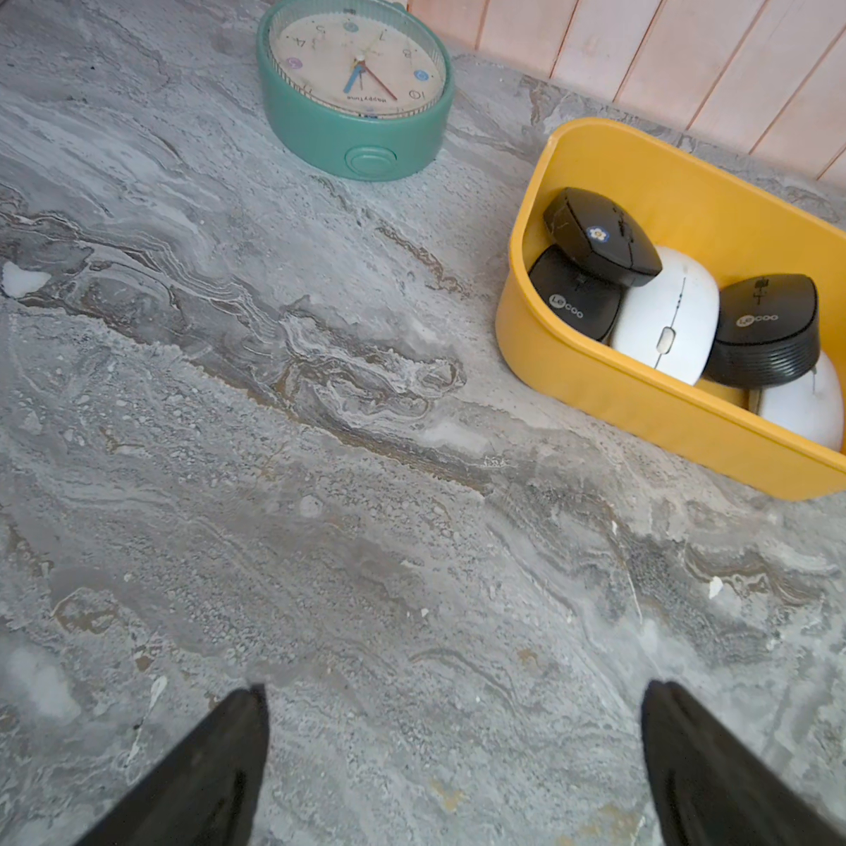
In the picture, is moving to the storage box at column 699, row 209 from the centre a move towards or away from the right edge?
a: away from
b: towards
b
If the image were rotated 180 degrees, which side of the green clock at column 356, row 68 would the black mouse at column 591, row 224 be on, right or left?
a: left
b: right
a
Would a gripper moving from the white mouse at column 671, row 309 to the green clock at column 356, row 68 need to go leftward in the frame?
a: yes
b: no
a
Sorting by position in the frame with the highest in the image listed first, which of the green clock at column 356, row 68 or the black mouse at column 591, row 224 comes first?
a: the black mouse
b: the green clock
b
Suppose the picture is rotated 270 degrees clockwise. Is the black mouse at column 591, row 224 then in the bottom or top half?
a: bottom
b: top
b
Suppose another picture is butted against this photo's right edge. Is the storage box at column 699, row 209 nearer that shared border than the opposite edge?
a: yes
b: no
a
